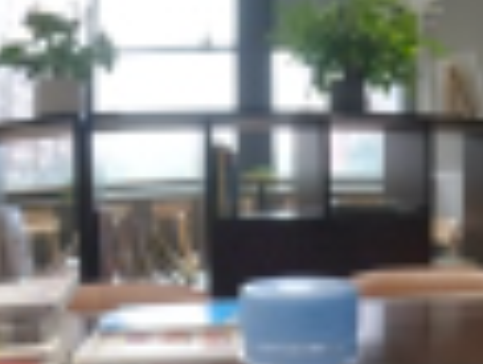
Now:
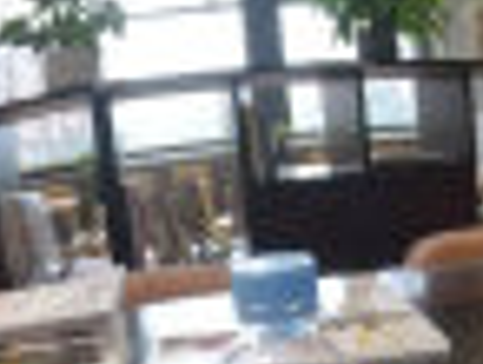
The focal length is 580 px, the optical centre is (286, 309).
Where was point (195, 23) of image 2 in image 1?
[190, 61]
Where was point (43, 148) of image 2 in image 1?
[31, 172]
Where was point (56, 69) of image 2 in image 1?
[46, 95]
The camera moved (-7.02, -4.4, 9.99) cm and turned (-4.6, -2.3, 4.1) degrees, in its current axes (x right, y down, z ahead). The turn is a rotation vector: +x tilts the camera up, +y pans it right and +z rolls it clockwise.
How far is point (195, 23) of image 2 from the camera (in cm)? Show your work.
In image 1: (190, 61)
Lens distortion: too large to triangulate
Estimated depth ≈ 567.2 cm
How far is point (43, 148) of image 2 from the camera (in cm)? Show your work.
In image 1: (31, 172)
Lens distortion: too large to triangulate
Estimated depth ≈ 541.0 cm
